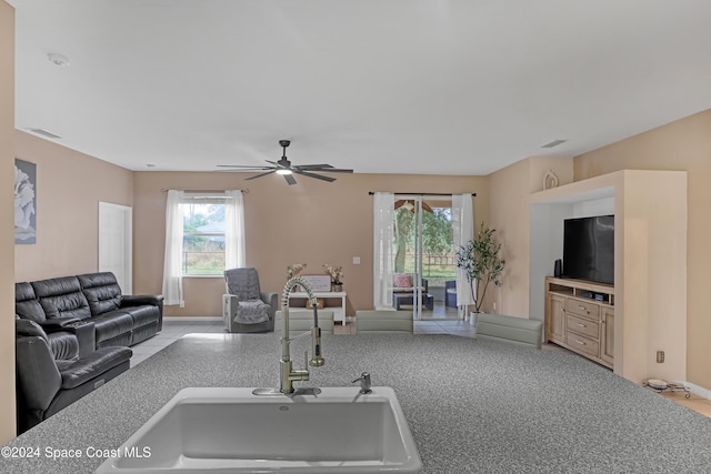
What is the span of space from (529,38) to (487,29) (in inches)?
11.7

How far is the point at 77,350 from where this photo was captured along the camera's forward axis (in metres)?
3.80

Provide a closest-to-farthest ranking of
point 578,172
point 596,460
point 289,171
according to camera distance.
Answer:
point 596,460, point 289,171, point 578,172

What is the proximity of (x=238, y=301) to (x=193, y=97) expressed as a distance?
338 centimetres

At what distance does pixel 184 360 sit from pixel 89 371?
1.53 m

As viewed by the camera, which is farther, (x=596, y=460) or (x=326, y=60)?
(x=326, y=60)

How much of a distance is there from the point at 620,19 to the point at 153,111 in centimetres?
368

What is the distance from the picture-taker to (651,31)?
7.14ft

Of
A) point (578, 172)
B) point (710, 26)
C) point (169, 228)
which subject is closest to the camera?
point (710, 26)

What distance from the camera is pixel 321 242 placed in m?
6.83

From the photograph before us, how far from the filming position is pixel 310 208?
22.4ft

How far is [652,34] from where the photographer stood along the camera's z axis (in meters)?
2.21

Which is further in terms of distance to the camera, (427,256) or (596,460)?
(427,256)

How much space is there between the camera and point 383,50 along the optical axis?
7.93ft

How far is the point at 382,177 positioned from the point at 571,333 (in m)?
3.85

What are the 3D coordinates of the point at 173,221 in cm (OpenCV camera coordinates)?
(-315, -27, 656)

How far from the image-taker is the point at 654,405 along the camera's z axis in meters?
1.23

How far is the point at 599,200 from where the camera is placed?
4.91 metres

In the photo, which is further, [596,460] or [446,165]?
[446,165]

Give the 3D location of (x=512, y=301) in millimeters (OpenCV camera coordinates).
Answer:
(2460, 1008, 5910)

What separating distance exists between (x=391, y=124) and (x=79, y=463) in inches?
145

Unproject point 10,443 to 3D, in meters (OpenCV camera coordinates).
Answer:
(-0.88, 0.53, 0.96)

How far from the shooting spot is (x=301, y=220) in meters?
6.81
